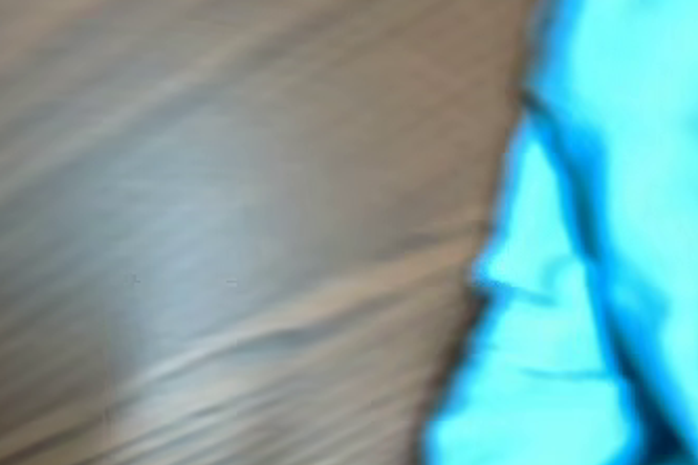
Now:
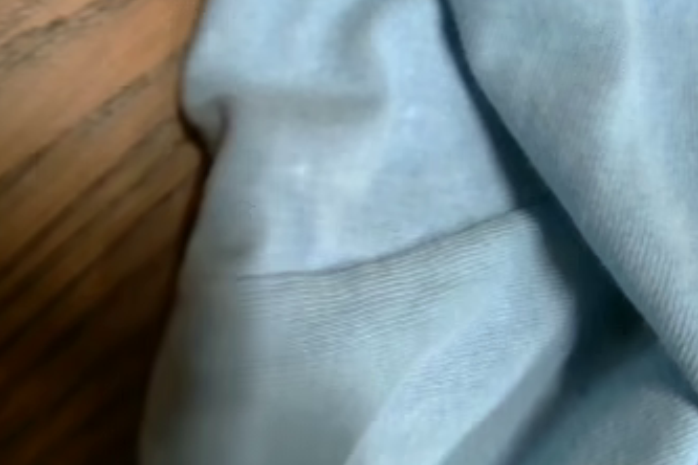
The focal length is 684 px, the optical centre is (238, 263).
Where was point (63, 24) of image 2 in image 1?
[433, 235]
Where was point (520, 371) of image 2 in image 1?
[611, 457]
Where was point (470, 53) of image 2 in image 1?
[606, 292]
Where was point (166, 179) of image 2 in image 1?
[460, 311]
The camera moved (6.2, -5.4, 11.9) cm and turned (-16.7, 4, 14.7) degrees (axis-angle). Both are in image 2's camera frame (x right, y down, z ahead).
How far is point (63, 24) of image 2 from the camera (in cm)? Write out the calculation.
Match in image 1: (433, 235)
Lens distortion: small
Corrected for the turn = (433, 235) rotated by (16.7, -4, -14.7) degrees = (353, -15)
Shift in x = 353 - 63 = 290 px
Pixels from centre = 353 - 238 = 115 px
Depth = (focal length * move right - pixels from centre * move ahead) / shift = (684 * 6.2 - 115 * 11.9) / 290 = (4240.8 - 1368.5) / 290 = 2872.3 / 290 = 9.9 cm
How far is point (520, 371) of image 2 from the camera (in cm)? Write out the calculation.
Match in image 1: (611, 457)
Lens distortion: small
Corrected for the turn = (611, 457) rotated by (16.7, -4, -14.7) degrees = (555, 163)
Shift in y = 163 - 371 = -208 px
Pixels from centre = 163 - 263 = -100 px
Depth = (focal length * move down - pixels from centre * move ahead) / shift = (684 * (-5.4) - (-100) * 11.9) / (-208) = (-3693.6 - (-1190)) / (-208) = -2503.6 / (-208) = 12.0 cm
